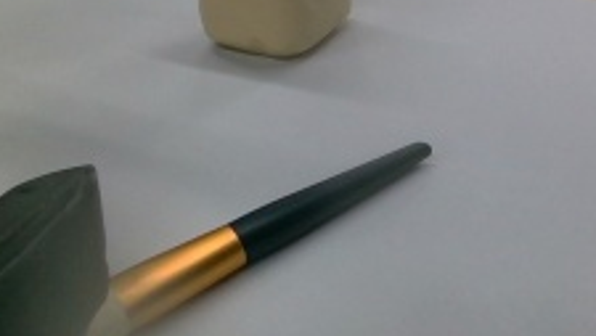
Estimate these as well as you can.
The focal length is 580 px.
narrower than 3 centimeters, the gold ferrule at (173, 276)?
yes
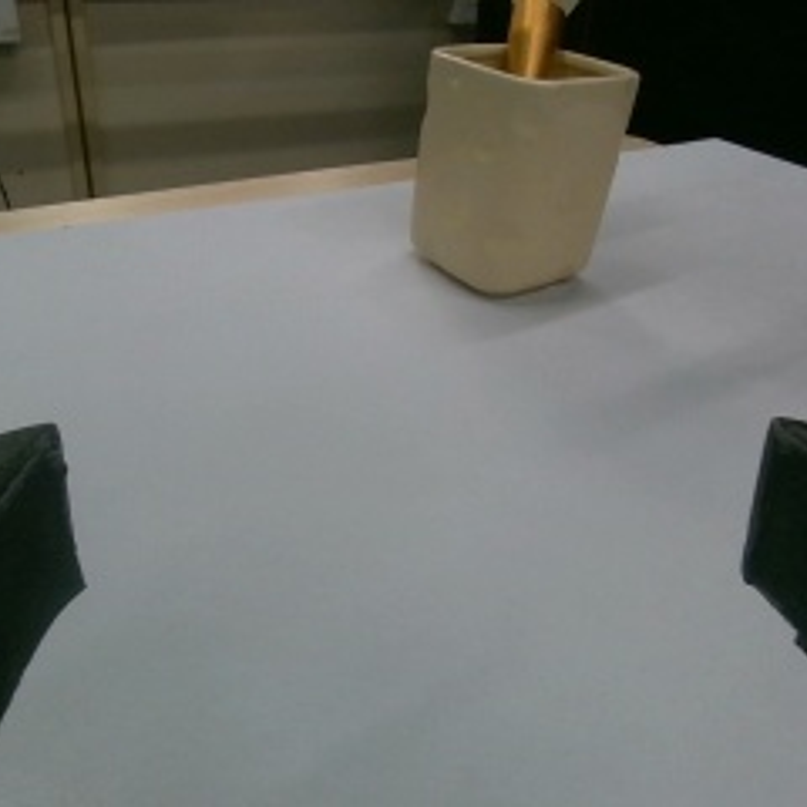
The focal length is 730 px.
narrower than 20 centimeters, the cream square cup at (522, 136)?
yes
